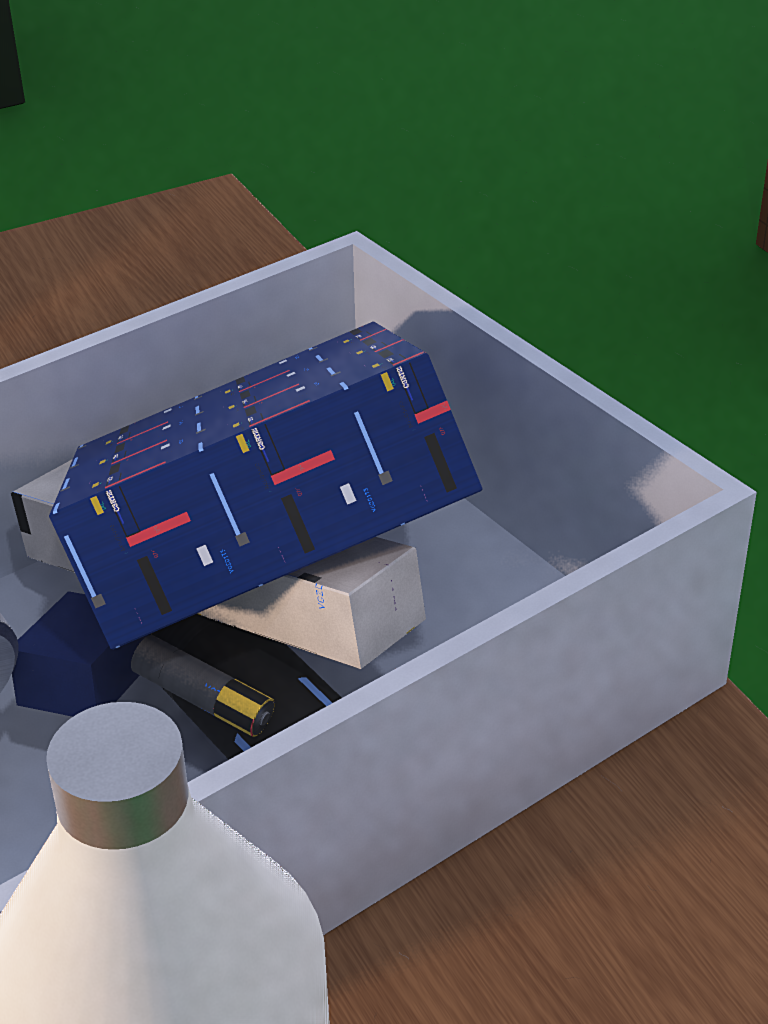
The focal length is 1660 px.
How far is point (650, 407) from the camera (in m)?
2.443
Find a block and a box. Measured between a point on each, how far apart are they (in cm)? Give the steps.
Block: at (70, 661), depth ≈ 72.9 cm
Box: at (259, 480), depth ≈ 68.7 cm
Gap across the image ≈ 11.6 cm
Depth gap = 72.9 − 68.7 = 4.2 cm
Straight-line distance = √(gap across the image² + depth gap²) = √(11.6² + 4.2²) = 12.3 cm
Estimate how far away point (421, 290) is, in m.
0.880
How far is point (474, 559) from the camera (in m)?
0.888
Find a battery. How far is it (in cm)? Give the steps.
Location: (202, 685)
Edge pixels: (136, 650), (268, 720)
Apparent size = √((268 − 136)² + (720 − 650)²) = 149 px
Physical size ≈ 6.8 cm
Distance = focal length × physical size ÷ apparent size = 1660 × 6.8 ÷ 149 = 75.8 cm
